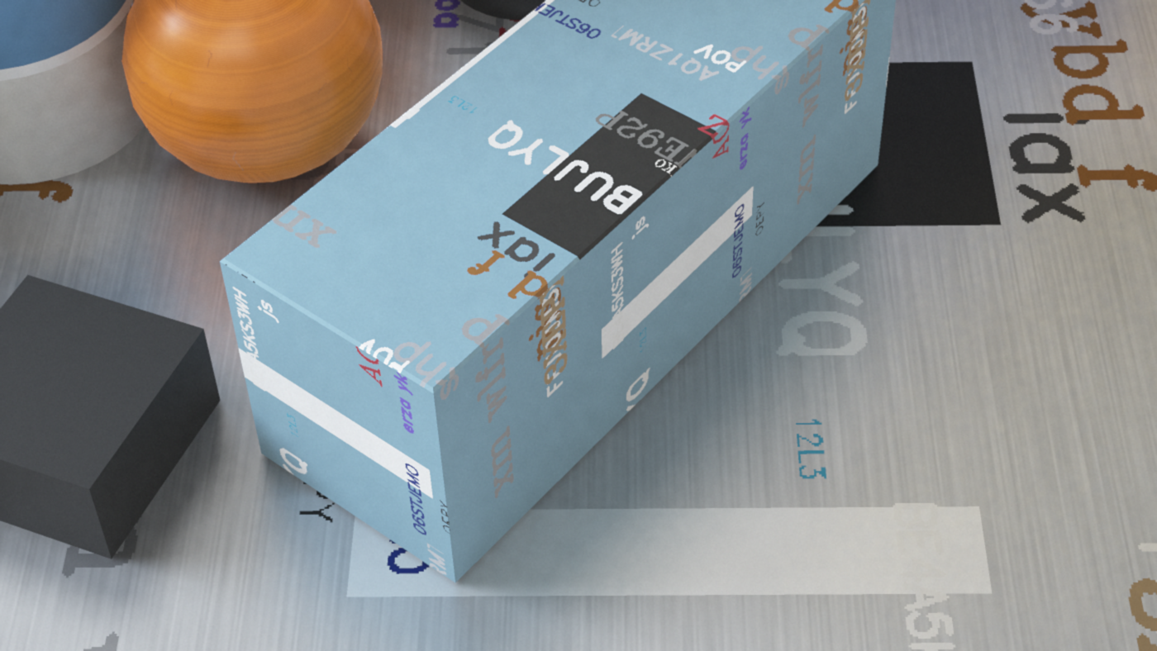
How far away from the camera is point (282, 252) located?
49.7 centimetres

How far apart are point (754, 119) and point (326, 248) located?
11.6 centimetres

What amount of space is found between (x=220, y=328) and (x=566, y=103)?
0.403ft

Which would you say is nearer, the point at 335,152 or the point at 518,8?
the point at 335,152

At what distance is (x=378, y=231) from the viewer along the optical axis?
501 millimetres

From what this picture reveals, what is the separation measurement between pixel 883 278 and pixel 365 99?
0.15 metres

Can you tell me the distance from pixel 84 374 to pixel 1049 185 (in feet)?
0.91

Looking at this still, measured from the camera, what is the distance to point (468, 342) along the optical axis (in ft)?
1.56

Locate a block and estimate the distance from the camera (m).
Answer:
[93, 411], 0.525 m

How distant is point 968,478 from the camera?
540 millimetres

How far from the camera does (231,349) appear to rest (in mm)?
576

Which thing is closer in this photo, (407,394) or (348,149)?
(407,394)

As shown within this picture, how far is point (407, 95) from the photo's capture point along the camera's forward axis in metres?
0.65

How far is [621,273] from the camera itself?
51.5 centimetres

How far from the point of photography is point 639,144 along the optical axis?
51.9cm

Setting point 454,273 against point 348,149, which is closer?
point 454,273

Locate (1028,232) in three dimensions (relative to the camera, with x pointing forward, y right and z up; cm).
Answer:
(59.9, 12.8, 2.6)

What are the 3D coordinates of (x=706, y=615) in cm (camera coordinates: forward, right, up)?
(51.3, 3.1, -7.1)
